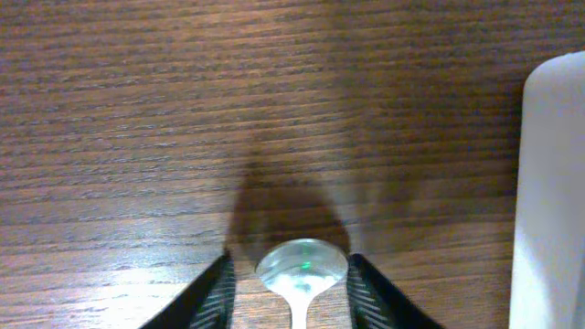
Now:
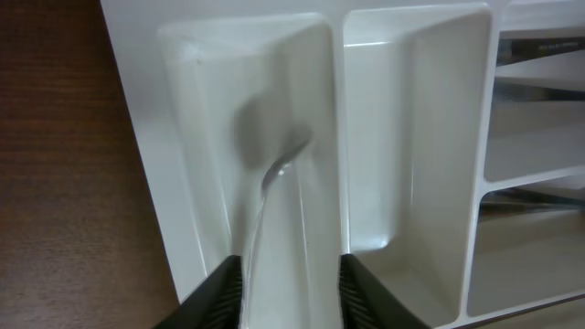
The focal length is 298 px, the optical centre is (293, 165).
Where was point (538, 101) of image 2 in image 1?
out of view
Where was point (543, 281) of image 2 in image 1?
out of view
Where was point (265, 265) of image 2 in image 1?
out of view
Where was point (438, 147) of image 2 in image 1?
out of view
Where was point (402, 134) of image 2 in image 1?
out of view
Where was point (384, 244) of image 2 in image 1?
out of view
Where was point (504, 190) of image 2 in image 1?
out of view
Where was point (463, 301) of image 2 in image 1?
out of view
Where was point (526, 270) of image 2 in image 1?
out of view
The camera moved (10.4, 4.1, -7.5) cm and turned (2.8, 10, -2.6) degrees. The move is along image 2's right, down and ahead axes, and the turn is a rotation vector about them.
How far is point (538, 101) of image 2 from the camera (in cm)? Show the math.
Match in image 1: out of view, so can't triangulate
Depth by eye ≈ 21.3 cm
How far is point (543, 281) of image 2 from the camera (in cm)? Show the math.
Match in image 1: out of view, so can't triangulate
Depth by eye ≈ 22.7 cm
